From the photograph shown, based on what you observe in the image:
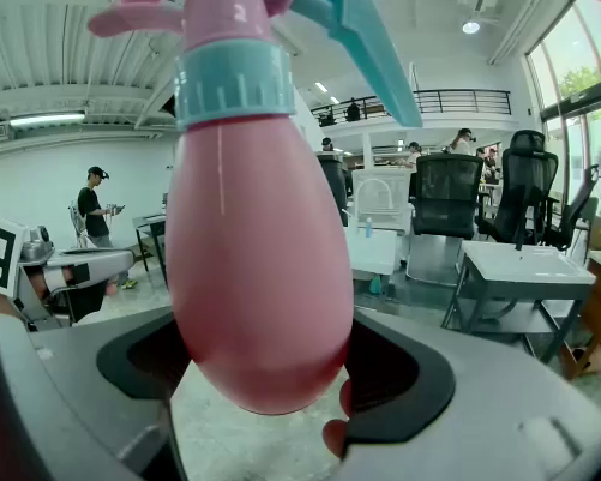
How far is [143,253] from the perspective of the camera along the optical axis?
6.897ft

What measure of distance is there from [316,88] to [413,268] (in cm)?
705.8

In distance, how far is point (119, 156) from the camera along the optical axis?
2494 mm

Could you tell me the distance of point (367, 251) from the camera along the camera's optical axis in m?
0.900

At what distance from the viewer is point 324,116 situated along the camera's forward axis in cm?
594.4

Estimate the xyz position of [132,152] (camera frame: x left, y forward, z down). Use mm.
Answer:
(3772, 2746, -1948)

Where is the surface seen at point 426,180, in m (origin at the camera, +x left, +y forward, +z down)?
(-0.937, 1.179, -0.413)

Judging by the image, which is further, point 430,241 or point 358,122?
point 358,122

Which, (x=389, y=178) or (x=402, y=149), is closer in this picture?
(x=389, y=178)

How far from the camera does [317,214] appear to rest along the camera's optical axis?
0.067m

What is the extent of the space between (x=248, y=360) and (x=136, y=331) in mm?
51

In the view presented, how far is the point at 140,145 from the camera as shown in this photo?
2891 mm

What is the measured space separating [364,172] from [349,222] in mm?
482

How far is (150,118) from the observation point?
7.673ft

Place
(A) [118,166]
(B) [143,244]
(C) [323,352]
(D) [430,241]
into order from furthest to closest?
(A) [118,166]
(B) [143,244]
(D) [430,241]
(C) [323,352]

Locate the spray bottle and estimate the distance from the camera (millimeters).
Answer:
(259,220), 55 millimeters

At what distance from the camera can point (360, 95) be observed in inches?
203.10

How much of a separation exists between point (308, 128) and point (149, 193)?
3.972 meters
